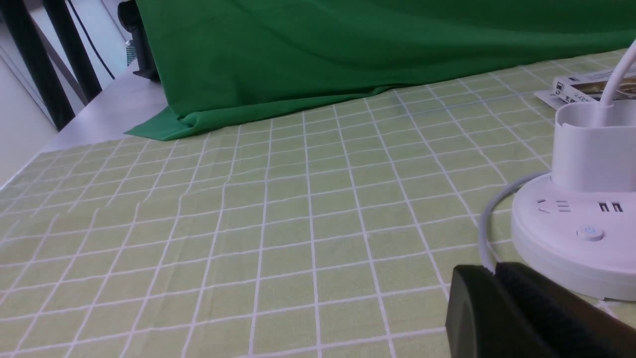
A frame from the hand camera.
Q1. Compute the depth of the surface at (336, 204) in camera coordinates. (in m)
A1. Roughly 0.458 m from the viewpoint.

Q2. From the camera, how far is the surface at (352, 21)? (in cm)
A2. Close to 66.0 cm.

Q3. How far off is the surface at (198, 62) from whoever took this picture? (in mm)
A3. About 705 mm from the camera.

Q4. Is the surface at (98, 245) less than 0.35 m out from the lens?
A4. No.

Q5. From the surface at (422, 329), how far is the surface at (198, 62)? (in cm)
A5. approx 55.7 cm

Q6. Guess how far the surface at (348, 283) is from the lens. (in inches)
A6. Estimated at 14.1 in.

